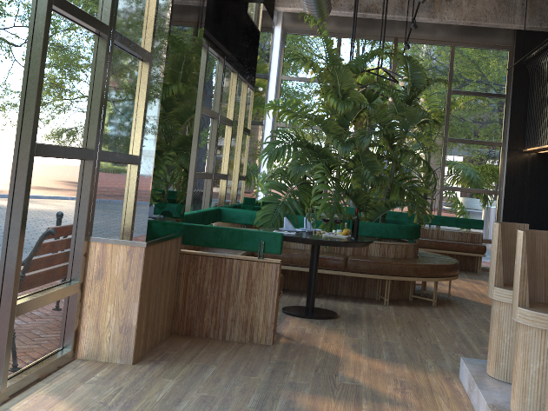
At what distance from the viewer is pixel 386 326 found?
7207 millimetres

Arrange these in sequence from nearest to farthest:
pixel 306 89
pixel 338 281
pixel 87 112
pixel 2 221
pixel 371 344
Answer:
1. pixel 2 221
2. pixel 87 112
3. pixel 371 344
4. pixel 338 281
5. pixel 306 89

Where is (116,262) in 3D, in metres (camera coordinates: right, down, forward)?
(-1.01, 0.36, 5.09)

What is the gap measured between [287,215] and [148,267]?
3783 mm

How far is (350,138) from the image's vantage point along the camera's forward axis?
8922mm

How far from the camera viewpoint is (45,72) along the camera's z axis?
4.26 m

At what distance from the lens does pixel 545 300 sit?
4414mm

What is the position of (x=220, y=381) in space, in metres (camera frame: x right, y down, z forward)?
(-0.32, 1.07, 4.89)

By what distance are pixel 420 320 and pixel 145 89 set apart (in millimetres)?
3974

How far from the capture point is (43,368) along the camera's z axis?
4651mm

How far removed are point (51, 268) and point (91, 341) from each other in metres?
0.65

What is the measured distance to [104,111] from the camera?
5.07 meters

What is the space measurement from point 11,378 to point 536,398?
9.14 ft

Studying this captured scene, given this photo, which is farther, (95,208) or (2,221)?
(95,208)

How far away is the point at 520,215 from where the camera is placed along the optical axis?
12579 mm

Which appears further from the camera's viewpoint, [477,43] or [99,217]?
[477,43]

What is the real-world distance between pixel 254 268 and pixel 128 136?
1.55 meters

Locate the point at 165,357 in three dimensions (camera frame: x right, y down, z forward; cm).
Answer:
(-72, 101, 537)

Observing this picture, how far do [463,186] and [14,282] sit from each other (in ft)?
32.5

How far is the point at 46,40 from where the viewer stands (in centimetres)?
407

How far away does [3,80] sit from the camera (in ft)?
12.4

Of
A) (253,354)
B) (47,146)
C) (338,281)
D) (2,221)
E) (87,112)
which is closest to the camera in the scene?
(2,221)

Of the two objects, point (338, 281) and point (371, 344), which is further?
point (338, 281)
